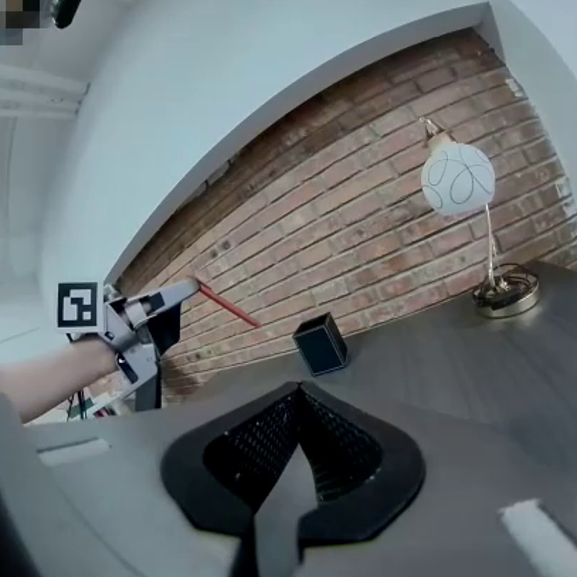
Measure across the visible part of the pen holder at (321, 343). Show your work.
Actual size ≈ 10.0 cm
Edge pixels: (302, 355), (340, 336)
Size in the image = sqrt((340 - 302)^2 + (355 - 336)^2) = 42 px
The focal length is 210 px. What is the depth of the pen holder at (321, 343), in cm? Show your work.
Depth = focal length * actual size / size in the image = 210 * 10.0 / 42 = 50.0 cm
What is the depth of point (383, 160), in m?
0.508
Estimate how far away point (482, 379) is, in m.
0.237
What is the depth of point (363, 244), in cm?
57.3
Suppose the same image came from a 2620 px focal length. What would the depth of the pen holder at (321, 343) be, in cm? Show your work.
Depth = focal length * actual size / size in the image = 2620 * 10.0 / 42 = 623.8 cm
